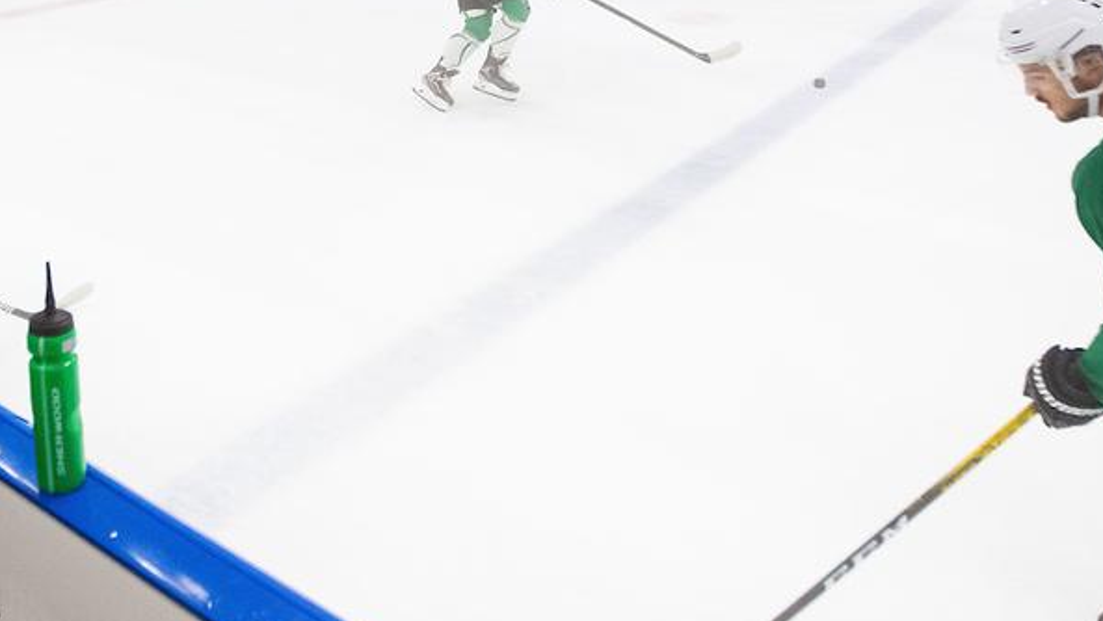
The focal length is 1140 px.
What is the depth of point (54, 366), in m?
1.266
